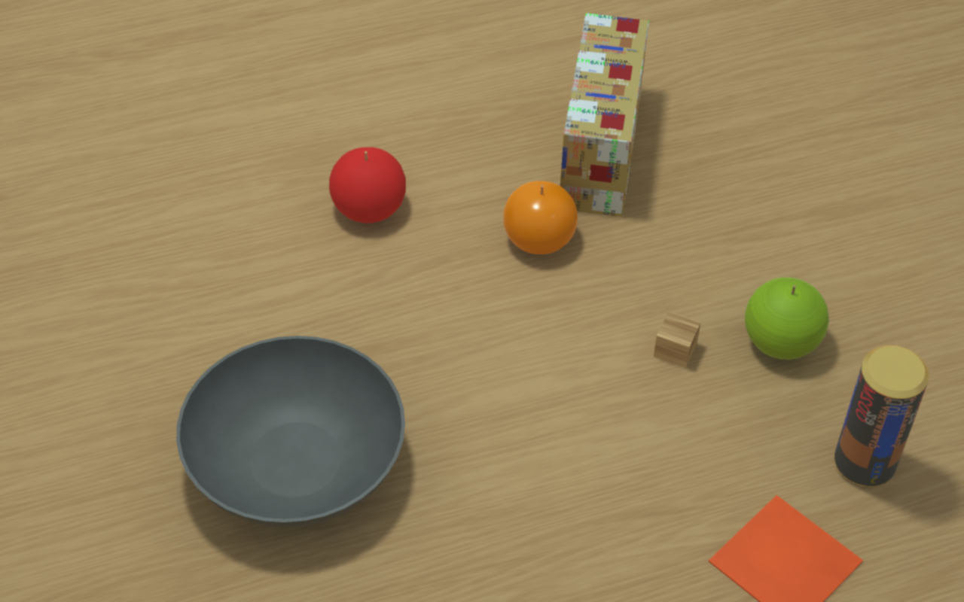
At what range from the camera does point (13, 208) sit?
1.61 m

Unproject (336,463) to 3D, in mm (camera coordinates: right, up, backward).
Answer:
(-124, -138, -1427)

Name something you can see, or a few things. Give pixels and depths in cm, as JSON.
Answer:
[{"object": "block", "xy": [676, 339], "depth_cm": 148.4}, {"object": "box", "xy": [603, 113], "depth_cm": 156.3}]

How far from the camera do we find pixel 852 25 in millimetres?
1801

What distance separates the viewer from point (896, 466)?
141.6cm

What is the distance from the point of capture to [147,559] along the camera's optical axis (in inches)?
53.94

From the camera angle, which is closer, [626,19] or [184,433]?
[184,433]

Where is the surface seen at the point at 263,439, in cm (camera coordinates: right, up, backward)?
(-18.8, -11.8, -144.3)

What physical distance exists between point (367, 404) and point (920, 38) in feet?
2.48

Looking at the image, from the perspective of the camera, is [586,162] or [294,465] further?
[586,162]

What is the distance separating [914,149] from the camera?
1.68 metres

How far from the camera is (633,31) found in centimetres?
163.6

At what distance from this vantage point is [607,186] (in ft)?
5.21

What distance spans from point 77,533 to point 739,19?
0.89 meters

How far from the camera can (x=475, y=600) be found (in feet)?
4.43

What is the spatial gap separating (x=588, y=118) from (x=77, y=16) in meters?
0.59

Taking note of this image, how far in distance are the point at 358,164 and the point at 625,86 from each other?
0.859 ft

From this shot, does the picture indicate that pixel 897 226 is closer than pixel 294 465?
No
